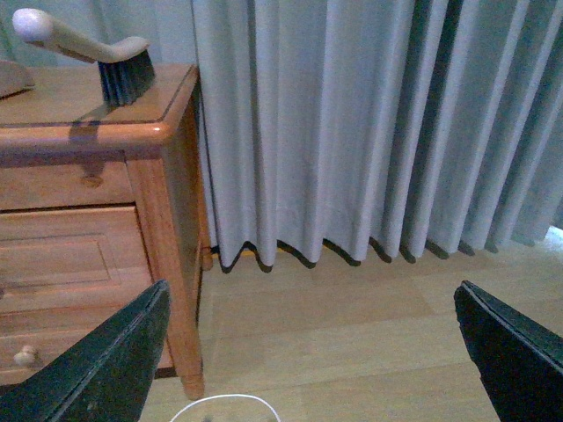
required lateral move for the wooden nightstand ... left
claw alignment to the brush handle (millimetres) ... left: 221, then up: 60
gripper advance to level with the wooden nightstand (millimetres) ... 294
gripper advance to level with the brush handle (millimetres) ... 266
